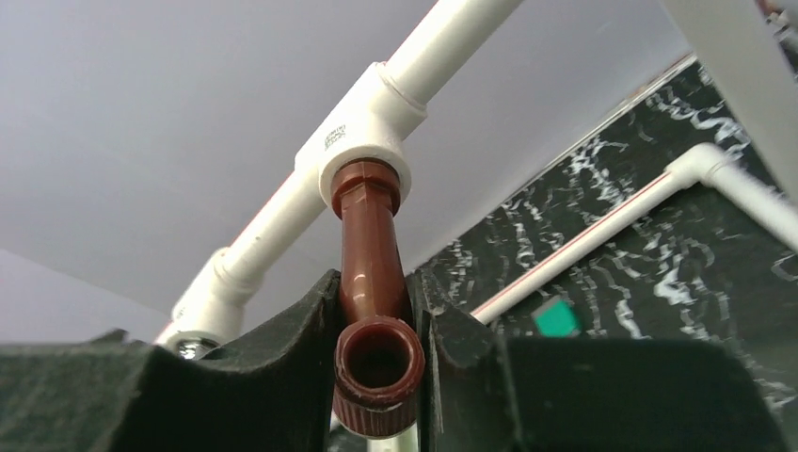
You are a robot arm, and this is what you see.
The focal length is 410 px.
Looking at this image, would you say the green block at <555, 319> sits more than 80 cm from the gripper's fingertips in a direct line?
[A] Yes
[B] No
B
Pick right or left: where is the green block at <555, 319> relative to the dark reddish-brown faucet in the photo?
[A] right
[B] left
A
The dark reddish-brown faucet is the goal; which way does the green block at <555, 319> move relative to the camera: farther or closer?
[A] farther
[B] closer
B
